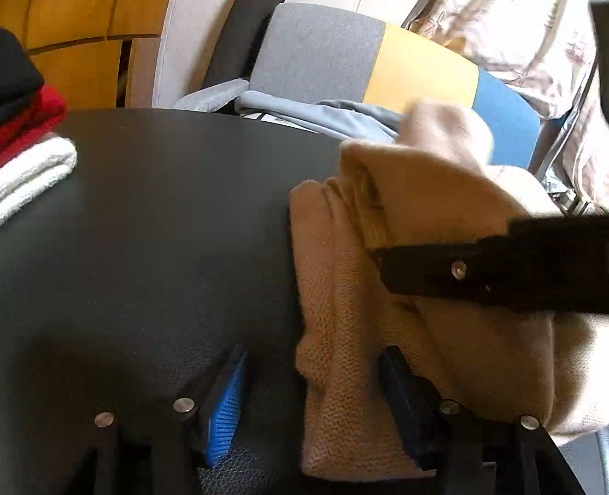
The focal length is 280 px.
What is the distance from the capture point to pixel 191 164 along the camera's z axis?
0.805ft

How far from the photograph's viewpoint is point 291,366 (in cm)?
11.6

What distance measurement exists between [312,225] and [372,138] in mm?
602

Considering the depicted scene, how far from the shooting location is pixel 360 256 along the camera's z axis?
0.138 metres

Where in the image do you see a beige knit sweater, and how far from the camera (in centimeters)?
(409, 321), 11.3 centimeters

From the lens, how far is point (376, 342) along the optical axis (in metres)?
0.109

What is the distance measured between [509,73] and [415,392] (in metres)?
1.325

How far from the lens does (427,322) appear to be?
0.337 ft

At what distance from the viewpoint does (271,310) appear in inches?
5.46

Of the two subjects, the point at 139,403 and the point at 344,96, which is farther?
the point at 344,96

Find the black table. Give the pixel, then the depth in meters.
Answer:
(155,229), 0.164 meters

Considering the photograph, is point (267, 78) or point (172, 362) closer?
point (172, 362)

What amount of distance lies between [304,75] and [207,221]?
0.814 meters

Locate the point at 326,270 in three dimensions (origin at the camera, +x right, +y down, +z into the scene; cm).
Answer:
(1.1, 1.2, 14.3)

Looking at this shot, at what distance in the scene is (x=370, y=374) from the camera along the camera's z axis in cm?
9.9

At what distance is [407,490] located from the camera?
7.6 cm

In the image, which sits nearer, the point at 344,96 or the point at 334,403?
the point at 334,403

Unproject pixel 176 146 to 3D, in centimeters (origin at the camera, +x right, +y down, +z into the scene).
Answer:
(-13.9, -11.2, 27.2)

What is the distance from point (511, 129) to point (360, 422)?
1191mm
